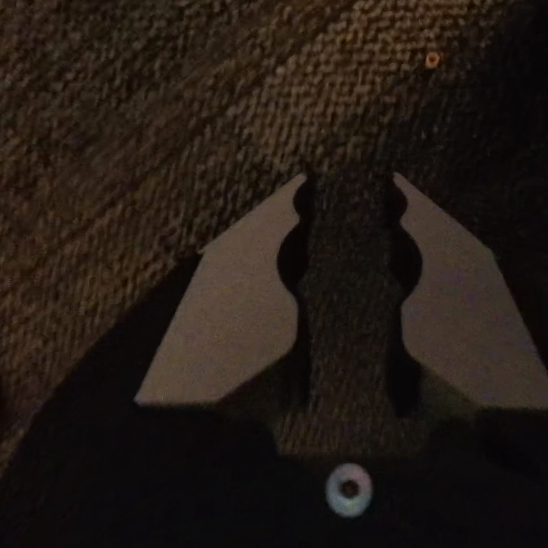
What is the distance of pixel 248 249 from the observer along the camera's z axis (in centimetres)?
9.8

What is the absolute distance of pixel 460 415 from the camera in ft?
0.21

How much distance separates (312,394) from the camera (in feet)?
1.01

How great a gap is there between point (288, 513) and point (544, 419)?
0.04 m

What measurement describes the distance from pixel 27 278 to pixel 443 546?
0.35m

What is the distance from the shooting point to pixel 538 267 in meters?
0.24

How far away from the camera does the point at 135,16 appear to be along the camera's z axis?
259 millimetres

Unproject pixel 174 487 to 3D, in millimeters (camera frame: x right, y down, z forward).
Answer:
(-11, 25, 58)

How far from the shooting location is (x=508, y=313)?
0.242 ft

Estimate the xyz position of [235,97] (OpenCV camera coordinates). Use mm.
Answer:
(-24, -117, 258)

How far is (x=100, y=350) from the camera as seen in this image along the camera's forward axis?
82 mm

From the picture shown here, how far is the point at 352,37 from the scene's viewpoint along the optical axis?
0.23m

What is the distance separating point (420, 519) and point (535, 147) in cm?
24.7

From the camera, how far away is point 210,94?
26.2cm

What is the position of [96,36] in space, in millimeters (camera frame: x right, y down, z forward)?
(-114, -158, 270)
